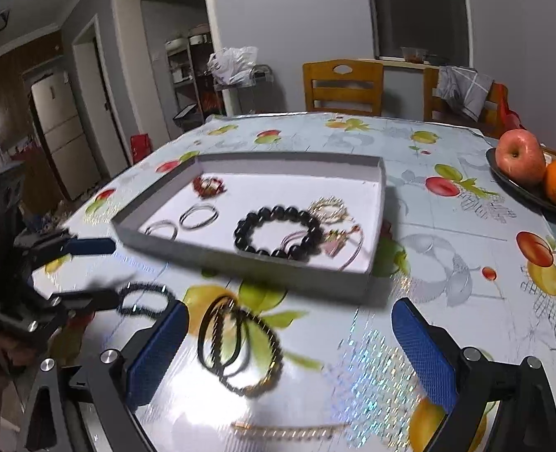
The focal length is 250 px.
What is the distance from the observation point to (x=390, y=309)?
0.560 ft

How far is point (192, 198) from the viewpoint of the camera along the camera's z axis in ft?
1.137

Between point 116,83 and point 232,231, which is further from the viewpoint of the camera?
point 116,83

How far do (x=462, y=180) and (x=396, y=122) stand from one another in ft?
0.953

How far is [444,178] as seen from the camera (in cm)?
30.9

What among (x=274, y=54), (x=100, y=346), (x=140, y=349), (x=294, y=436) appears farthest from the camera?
(x=274, y=54)

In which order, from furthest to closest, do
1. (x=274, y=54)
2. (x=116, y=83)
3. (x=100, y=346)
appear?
1. (x=116, y=83)
2. (x=274, y=54)
3. (x=100, y=346)

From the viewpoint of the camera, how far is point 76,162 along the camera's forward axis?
2.541 metres

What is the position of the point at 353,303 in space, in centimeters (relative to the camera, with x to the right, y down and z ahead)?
(5.7, 5.9, 18.1)

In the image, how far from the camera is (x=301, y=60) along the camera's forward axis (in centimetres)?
118.7

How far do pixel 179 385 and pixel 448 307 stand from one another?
0.685 feet

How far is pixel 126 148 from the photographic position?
7.945ft

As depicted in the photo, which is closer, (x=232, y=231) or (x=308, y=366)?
(x=308, y=366)

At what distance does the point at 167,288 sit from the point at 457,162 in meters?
0.464

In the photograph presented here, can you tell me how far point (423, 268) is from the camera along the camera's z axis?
194 mm

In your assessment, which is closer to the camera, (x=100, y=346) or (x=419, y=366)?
(x=419, y=366)

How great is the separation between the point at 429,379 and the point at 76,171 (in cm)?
382.1

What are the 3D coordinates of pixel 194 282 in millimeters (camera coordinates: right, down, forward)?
(-77, 52, 223)

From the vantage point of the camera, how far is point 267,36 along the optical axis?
1.160m

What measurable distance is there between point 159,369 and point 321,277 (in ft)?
0.400

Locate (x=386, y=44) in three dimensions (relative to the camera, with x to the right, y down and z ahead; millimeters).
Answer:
(562, -975, 1006)

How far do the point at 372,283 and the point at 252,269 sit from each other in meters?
0.097

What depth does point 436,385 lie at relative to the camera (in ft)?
0.201
